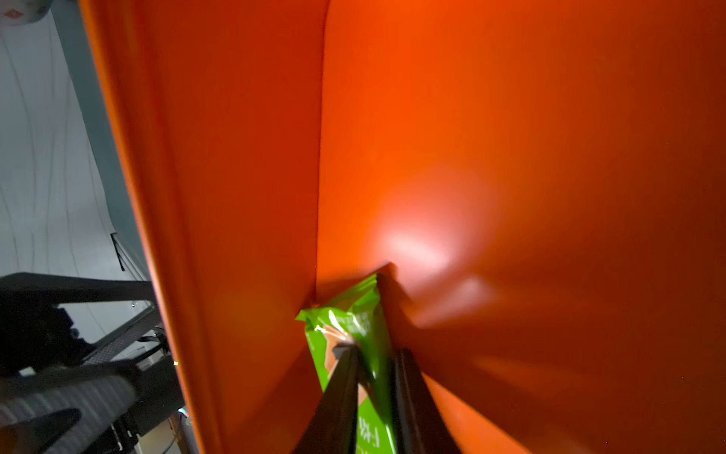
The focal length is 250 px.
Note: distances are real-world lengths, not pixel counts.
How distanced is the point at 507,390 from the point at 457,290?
3.2 cm

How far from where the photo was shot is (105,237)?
43.1 centimetres

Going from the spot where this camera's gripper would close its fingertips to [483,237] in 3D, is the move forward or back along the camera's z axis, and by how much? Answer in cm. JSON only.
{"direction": "back", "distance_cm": 2.5}

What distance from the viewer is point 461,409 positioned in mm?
89

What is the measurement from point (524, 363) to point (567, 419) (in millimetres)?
17

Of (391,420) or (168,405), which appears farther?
(168,405)

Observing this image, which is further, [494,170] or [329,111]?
[329,111]

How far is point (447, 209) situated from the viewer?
0.242 feet

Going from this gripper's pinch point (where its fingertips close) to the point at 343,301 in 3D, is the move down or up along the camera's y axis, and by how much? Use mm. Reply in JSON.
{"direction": "up", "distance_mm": 25}

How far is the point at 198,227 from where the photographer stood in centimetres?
6.1

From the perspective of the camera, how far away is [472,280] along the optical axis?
76 mm

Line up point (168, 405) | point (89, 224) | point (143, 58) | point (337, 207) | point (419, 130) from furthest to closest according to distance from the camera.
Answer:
point (89, 224) > point (168, 405) > point (337, 207) > point (419, 130) > point (143, 58)

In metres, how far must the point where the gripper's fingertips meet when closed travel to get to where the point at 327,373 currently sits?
0.02

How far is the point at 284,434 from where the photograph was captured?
102 millimetres

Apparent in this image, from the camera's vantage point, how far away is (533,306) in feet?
0.22

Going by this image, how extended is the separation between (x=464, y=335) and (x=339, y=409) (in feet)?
0.14

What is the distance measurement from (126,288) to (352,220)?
15.9 cm

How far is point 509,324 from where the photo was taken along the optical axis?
0.239ft

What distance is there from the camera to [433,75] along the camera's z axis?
0.218ft

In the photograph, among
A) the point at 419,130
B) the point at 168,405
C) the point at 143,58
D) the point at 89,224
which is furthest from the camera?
the point at 89,224

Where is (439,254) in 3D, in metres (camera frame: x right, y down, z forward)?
(0.023, 0.009, 0.079)

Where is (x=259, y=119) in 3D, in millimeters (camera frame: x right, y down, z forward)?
(-28, -26, 68)

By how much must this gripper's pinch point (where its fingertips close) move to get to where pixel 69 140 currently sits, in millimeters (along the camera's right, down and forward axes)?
(-418, -160, 262)

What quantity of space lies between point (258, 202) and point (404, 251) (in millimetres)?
48

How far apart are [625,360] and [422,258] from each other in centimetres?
5.2

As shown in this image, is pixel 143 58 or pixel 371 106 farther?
pixel 371 106

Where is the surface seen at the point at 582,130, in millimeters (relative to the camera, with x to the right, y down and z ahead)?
(45, -18, 53)
